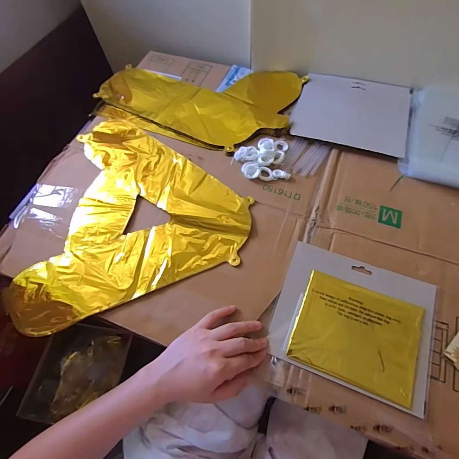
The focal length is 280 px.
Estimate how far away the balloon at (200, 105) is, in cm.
59.0
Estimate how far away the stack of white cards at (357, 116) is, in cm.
53.2
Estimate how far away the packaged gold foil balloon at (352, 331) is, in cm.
37.9
